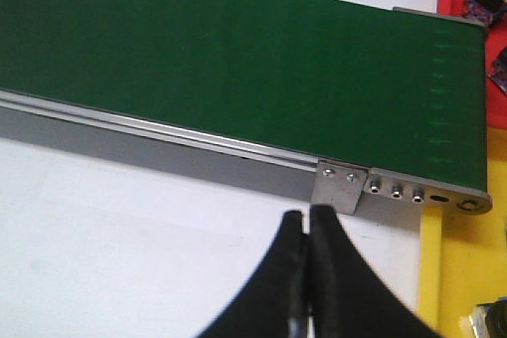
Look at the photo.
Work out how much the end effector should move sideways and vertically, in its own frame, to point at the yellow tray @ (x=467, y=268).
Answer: right by 114 mm, then down by 155 mm
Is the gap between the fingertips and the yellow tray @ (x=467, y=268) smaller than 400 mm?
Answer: yes
